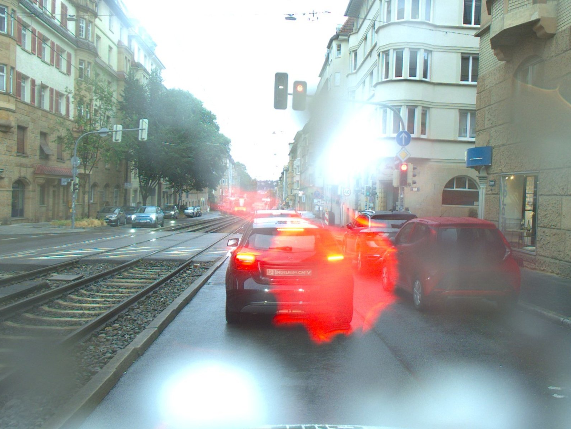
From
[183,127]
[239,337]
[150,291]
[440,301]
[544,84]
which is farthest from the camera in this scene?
[183,127]

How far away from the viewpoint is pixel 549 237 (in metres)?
14.3

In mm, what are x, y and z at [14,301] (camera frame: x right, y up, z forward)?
(-4555, -1384, 9689)

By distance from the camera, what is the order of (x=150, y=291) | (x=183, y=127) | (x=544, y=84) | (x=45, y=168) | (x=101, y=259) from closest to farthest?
(x=150, y=291) < (x=544, y=84) < (x=101, y=259) < (x=45, y=168) < (x=183, y=127)

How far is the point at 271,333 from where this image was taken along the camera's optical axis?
24.4 ft

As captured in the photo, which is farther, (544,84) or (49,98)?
(49,98)

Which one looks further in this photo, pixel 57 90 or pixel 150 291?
pixel 57 90

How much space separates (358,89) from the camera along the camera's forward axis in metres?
47.0

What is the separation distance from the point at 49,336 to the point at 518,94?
14.2 meters

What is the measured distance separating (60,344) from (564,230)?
11.5 m

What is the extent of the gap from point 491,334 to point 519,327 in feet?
3.00

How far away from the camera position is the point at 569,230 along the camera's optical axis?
13.3 meters

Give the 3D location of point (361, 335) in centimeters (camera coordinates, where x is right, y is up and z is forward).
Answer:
(97, -148, 740)

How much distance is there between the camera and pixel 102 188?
181ft

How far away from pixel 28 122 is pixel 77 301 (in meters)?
31.7

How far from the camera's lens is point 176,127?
5700 cm

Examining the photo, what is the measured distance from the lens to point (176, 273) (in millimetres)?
14074

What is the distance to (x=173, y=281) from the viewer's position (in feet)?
42.8

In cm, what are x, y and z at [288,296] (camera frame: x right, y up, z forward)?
(4, -102, 754)

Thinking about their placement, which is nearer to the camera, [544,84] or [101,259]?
[544,84]

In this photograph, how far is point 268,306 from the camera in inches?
295

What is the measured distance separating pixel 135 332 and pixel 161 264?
945 cm

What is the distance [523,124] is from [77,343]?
13.3m
